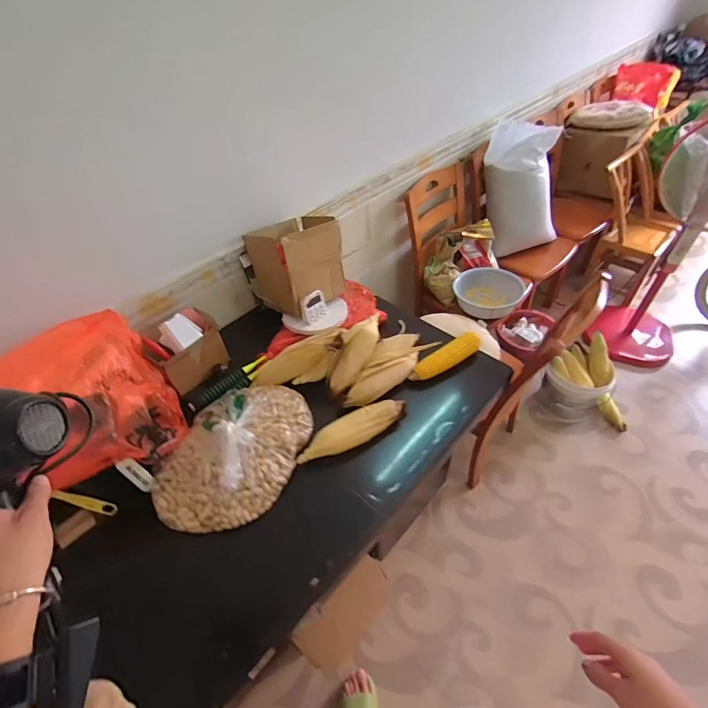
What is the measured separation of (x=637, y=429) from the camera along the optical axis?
1.588 m

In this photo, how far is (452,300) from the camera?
1621 millimetres

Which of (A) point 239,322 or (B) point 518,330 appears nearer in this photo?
(A) point 239,322

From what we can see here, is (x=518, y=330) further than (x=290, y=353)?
Yes

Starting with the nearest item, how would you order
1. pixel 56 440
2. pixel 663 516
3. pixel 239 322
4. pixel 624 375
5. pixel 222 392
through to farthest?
pixel 56 440, pixel 222 392, pixel 239 322, pixel 663 516, pixel 624 375

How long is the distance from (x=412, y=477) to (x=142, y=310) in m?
0.795

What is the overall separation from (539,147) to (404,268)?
0.747 m

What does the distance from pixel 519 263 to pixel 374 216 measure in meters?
0.887

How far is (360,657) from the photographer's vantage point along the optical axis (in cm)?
116.7

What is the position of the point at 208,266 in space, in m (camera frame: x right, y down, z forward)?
(-0.411, -0.247, 1.086)

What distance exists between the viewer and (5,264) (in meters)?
1.331

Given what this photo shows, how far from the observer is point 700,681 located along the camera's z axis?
109.6 centimetres

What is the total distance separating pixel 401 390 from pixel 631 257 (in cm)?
173.9

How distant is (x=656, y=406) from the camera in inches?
64.45

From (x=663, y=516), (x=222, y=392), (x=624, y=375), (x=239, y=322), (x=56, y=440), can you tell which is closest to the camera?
(x=56, y=440)

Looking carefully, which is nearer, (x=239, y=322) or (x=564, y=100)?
(x=239, y=322)

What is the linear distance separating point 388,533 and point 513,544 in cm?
44.7

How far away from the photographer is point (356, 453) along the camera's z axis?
885 millimetres

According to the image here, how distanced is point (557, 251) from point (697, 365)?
36.82 inches

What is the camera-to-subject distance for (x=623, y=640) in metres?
1.171

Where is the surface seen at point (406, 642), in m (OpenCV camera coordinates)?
(0.167, 0.912, 1.212)

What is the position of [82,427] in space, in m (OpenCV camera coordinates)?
(-0.501, 0.136, 0.706)

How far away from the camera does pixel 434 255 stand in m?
1.624
